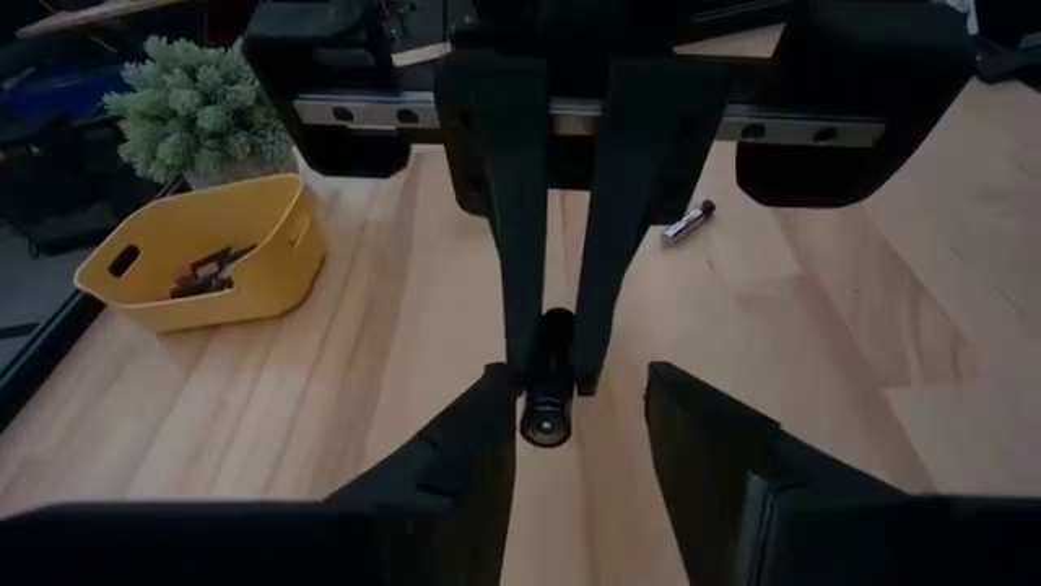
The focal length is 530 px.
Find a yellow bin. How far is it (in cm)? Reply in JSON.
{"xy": [239, 214], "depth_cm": 41.2}
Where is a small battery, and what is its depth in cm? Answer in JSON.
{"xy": [670, 238], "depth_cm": 33.8}
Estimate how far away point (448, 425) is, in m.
0.077
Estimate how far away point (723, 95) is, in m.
0.124
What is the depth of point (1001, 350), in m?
0.236
